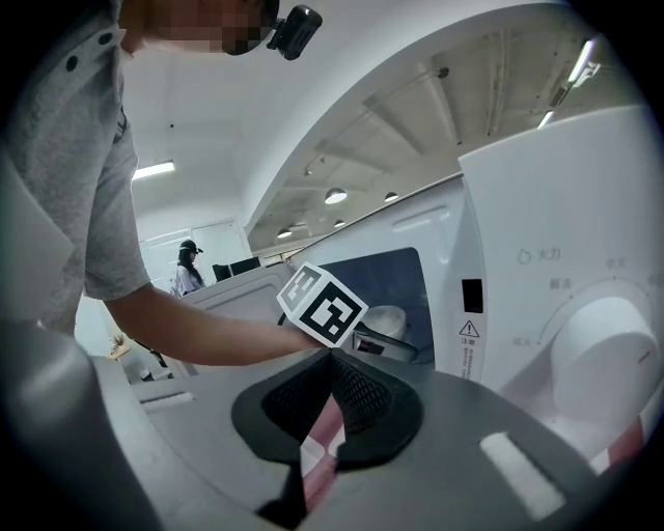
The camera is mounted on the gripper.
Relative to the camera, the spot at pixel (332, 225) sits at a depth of 658.9 centimeters.
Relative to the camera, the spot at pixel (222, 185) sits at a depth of 280.7 centimeters.
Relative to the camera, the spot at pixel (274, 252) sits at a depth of 594.4 centimeters.
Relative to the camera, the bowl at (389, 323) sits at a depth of 24.2 centimeters.
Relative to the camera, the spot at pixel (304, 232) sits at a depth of 615.6 centimeters.
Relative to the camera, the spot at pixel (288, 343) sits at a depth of 18.3 centimeters.
